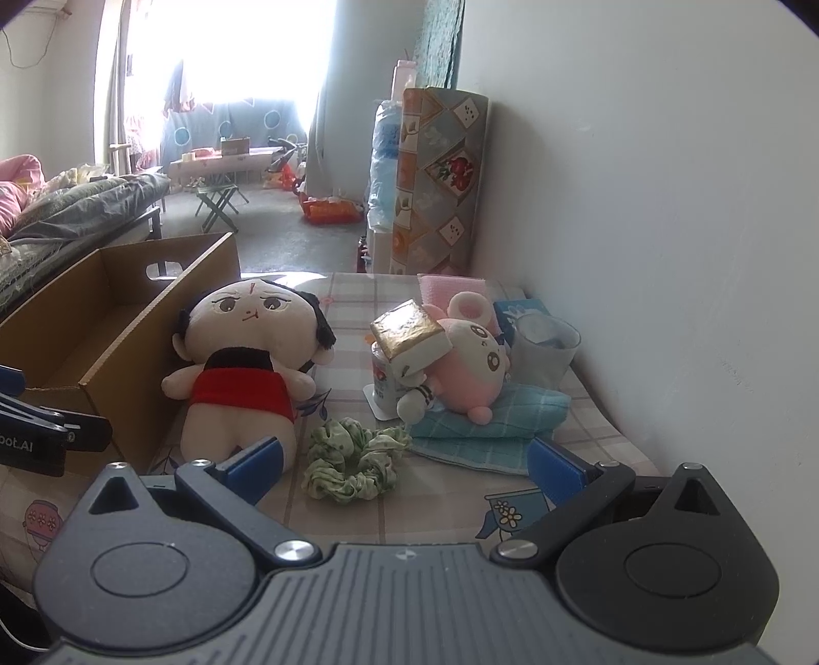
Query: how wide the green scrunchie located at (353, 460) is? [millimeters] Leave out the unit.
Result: 70
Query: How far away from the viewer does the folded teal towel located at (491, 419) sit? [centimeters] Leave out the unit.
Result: 33.5
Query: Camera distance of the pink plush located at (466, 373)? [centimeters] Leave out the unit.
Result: 33.7
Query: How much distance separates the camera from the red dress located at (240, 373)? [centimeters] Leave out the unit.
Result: 29.7
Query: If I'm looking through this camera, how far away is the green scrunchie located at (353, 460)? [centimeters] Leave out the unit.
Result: 29.6
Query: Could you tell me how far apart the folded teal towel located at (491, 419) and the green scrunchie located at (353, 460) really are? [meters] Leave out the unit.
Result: 0.128
